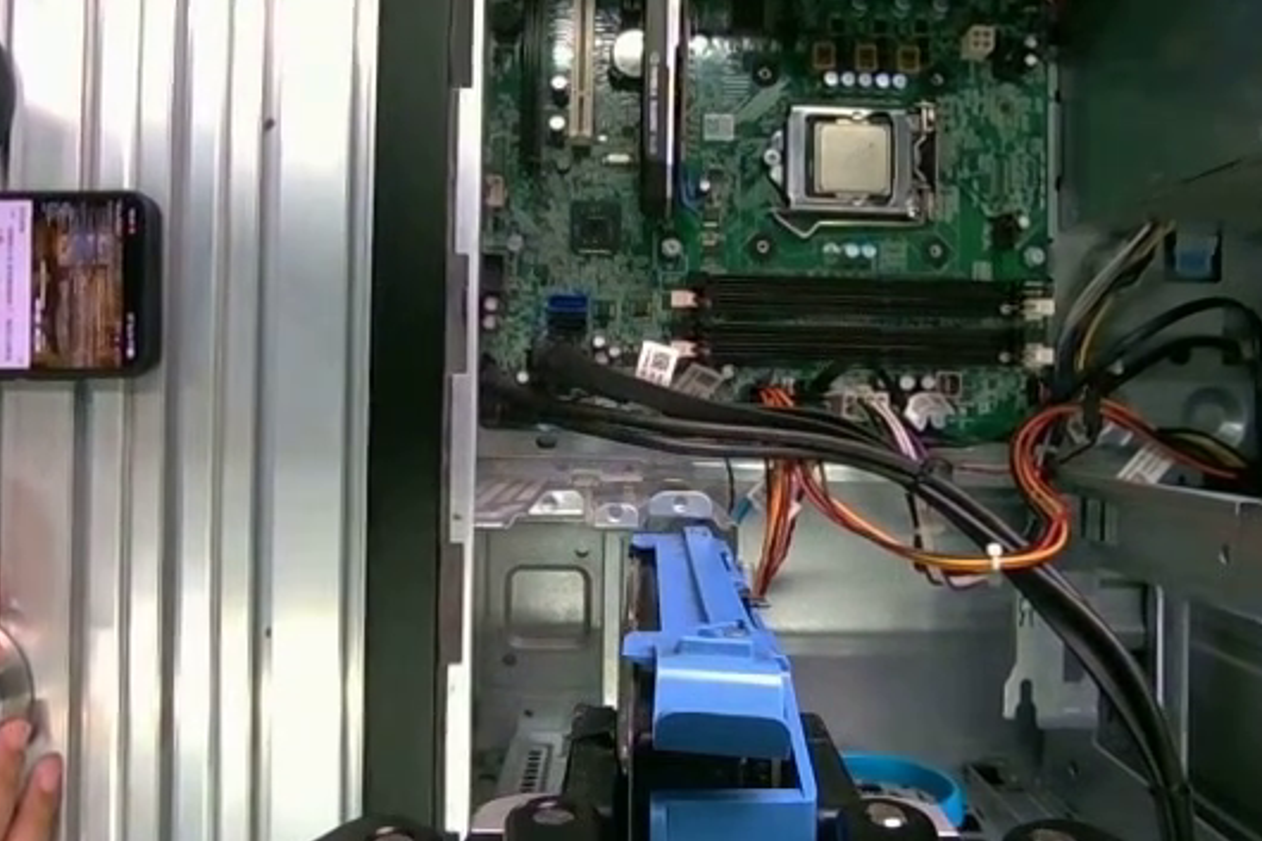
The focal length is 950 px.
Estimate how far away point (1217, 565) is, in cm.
28.7
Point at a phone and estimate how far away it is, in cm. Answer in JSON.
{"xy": [5, 284], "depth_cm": 39.6}
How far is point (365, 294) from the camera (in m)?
0.414
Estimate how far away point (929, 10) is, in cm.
40.5
